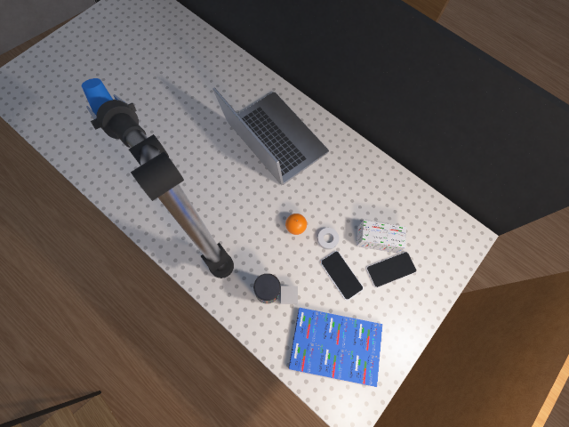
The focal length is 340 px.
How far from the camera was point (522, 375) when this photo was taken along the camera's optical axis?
2.966 feet

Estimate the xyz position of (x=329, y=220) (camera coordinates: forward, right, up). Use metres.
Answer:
(1.121, 0.146, -0.022)

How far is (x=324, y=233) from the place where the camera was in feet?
3.56

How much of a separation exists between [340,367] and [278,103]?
893 millimetres

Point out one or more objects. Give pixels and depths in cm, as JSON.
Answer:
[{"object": "book", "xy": [336, 347], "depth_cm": 96.8}, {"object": "can", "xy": [267, 288], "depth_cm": 93.2}, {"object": "phone", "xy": [341, 275], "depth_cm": 105.5}]

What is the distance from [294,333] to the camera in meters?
1.00

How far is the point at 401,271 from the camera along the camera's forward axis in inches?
42.00

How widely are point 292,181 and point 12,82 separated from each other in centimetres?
107.4

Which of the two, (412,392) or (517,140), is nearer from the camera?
(517,140)

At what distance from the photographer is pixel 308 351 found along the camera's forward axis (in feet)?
3.15

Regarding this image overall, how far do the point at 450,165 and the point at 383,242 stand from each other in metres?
0.33

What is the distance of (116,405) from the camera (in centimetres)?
159.5

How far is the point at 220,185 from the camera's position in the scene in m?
1.14

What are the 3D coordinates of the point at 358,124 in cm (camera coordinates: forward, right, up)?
(122.9, 26.5, 31.6)

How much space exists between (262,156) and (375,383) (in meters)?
0.73

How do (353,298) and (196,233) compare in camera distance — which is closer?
(196,233)

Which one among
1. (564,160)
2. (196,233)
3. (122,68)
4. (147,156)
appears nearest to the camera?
(147,156)

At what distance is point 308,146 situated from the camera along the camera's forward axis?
3.916ft
